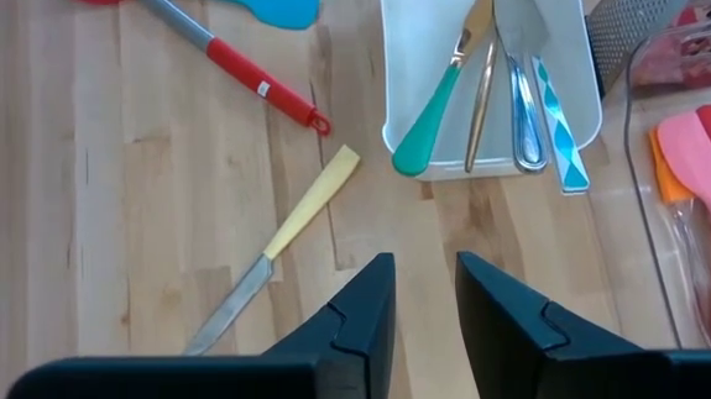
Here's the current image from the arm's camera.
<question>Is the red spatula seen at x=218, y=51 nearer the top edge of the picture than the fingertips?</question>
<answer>Yes.</answer>
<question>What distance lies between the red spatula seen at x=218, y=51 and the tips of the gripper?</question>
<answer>Approximately 33.1 centimeters.</answer>
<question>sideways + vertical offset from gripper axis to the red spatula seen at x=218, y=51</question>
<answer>Left: 16.5 centimeters and up: 5.9 centimeters.</answer>
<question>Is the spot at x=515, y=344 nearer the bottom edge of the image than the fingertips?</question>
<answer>Yes.</answer>
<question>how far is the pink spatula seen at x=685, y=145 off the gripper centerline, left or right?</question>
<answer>Right: 21.4 centimeters.</answer>
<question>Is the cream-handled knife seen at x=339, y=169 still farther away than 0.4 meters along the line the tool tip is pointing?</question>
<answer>No.</answer>
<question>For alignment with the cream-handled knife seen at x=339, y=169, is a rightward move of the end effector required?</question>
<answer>No.</answer>
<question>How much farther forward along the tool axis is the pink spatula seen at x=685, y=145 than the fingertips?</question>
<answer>Approximately 20.8 centimeters.</answer>
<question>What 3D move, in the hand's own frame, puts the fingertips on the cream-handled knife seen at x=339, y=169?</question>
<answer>Left: 5.4 centimeters, down: 3.3 centimeters and forward: 22.0 centimeters.</answer>
